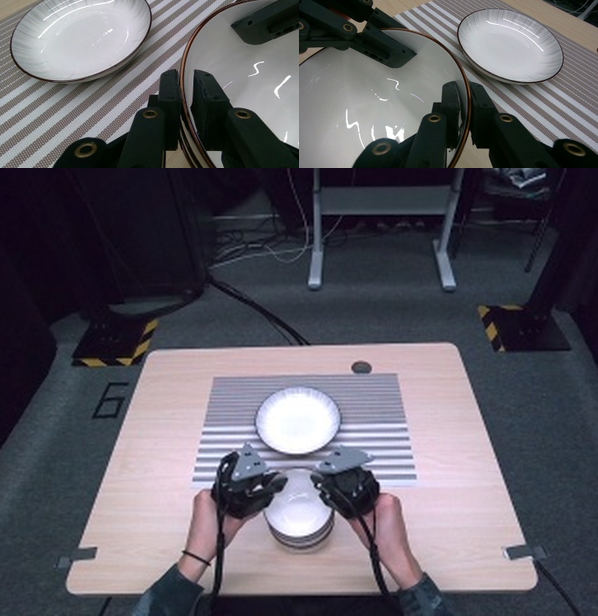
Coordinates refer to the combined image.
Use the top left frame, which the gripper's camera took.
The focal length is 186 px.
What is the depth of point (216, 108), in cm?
7.1
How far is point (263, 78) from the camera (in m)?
0.14
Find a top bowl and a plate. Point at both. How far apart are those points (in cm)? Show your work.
Top bowl: pixel (270, 80), depth ≈ 13.6 cm
Plate: pixel (80, 29), depth ≈ 27.3 cm
Offset in the image plane ≈ 21.9 cm
Depth offset = 27.3 - 13.6 = 13.7 cm
Total distance = sqrt(offset in the image plane^2 + depth offset^2) = sqrt(21.9^2 + 13.7^2) = 25.8 cm
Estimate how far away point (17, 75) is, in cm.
24.1
